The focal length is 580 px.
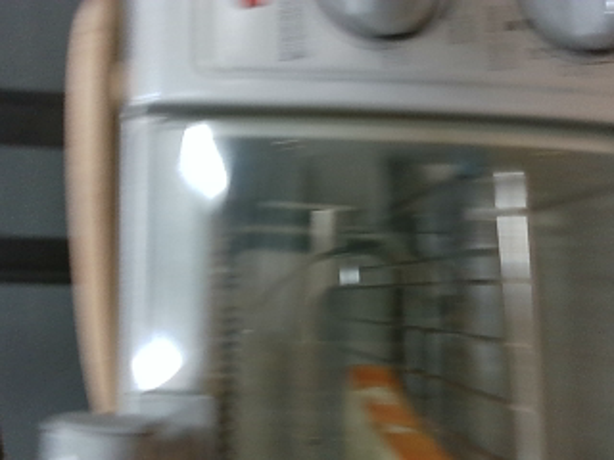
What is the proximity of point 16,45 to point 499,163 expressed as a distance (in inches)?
14.92

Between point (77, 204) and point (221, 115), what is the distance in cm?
8.4

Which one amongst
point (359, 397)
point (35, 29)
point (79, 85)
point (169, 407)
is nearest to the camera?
point (169, 407)

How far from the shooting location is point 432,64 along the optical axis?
0.170 m

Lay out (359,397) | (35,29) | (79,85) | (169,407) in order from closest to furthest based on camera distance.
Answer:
(169,407)
(79,85)
(359,397)
(35,29)

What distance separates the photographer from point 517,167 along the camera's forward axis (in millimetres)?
188

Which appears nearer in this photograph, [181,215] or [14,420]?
[181,215]

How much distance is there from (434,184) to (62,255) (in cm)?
24.1

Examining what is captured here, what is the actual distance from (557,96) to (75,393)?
1.427ft

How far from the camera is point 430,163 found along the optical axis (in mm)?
192

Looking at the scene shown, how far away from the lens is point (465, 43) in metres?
0.171

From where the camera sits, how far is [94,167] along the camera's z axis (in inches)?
8.44

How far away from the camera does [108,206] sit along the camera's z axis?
0.708 ft

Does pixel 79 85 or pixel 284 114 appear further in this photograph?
pixel 79 85

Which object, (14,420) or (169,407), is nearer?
(169,407)

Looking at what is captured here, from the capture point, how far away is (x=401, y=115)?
170 millimetres

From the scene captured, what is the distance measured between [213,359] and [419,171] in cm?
9.1

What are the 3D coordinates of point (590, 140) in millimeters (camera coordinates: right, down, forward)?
(81, -26, 177)

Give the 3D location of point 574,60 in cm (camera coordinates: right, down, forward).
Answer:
(7.6, -5.0, 17.4)

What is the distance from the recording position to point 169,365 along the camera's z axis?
166mm

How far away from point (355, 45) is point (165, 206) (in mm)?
72

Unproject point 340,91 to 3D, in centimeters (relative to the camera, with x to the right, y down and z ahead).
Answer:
(0.7, -4.0, 16.8)

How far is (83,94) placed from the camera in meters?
0.217
